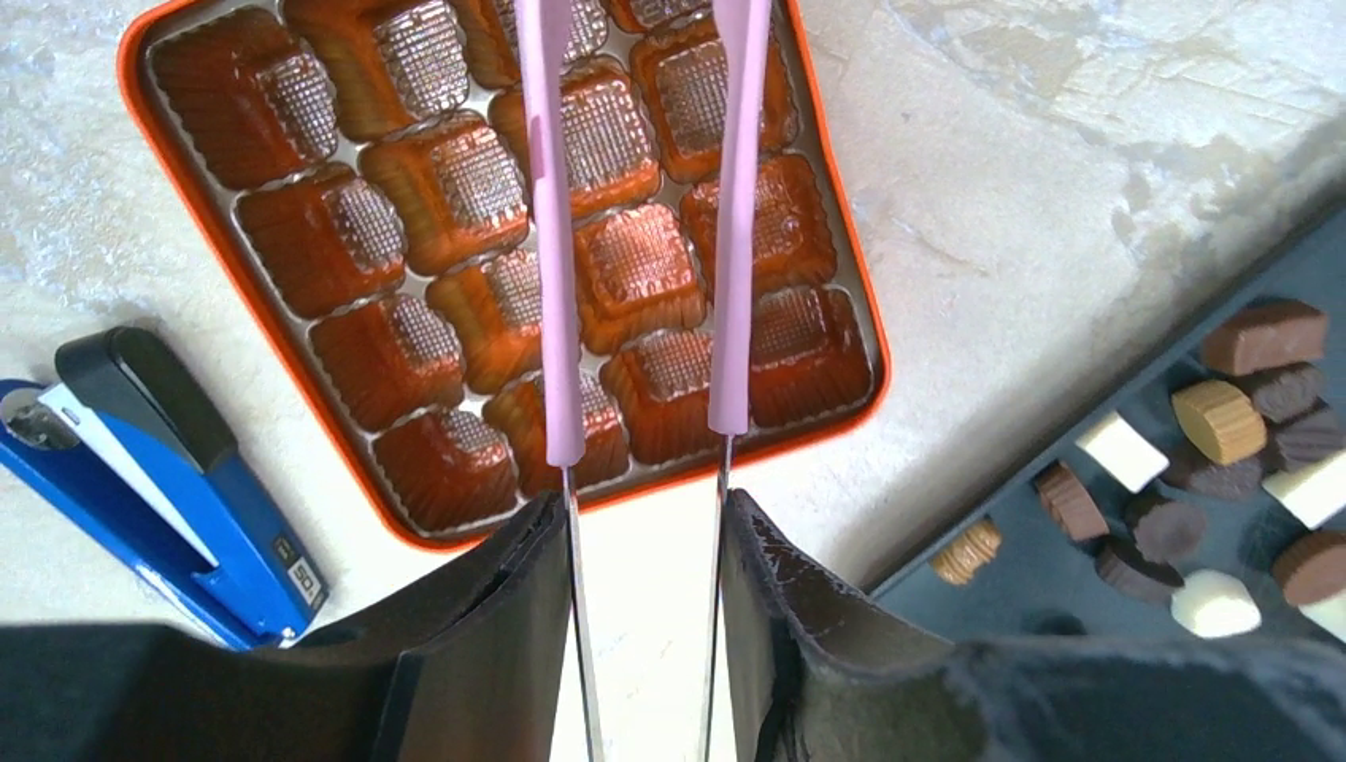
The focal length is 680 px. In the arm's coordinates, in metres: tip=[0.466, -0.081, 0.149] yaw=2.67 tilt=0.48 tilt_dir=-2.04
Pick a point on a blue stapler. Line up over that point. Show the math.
Blue stapler: at (159, 461)
Going straight down, the gripper lands at: (660, 361)
Offset right in the picture: about -0.197 m
Offset up in the picture: about -0.045 m
Picture right, in the arm's axes = (cos(yaw), sin(yaw)) = (cos(2.67), sin(2.67)) = (-0.891, 0.454)
Picture up, in the arm's axes = (-sin(yaw), cos(yaw)) = (-0.454, -0.891)
Move = offset right * picture right + offset up * picture up = -0.197 * (-0.891, 0.454) + (-0.045) * (-0.454, -0.891) = (0.196, -0.049) m
Target = tip + move = (0.466, -0.081) + (0.196, -0.049) = (0.662, -0.130) m
Distance to move = sqrt(0.196^2 + (-0.049)^2) = 0.202 m
Lined up before the move (within 0.02 m)? 0.202 >= 0.02, so no
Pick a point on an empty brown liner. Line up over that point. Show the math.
Empty brown liner: at (635, 286)
Going straight down, the gripper lands at: (660, 361)
Offset right in the picture: about -0.009 m
Offset up in the picture: about 0.027 m
Picture right, in the arm's axes = (cos(yaw), sin(yaw)) = (cos(2.67), sin(2.67)) = (-0.891, 0.454)
Picture up, in the arm's axes = (-sin(yaw), cos(yaw)) = (-0.454, -0.891)
Move = offset right * picture right + offset up * picture up = -0.009 * (-0.891, 0.454) + 0.027 * (-0.454, -0.891) = (-0.004, -0.028) m
Target = tip + move = (0.466, -0.081) + (-0.004, -0.028) = (0.462, -0.109) m
Distance to move = sqrt((-0.004)^2 + (-0.028)^2) = 0.028 m
Lined up before the move (within 0.02 m)? 0.028 >= 0.02, so no
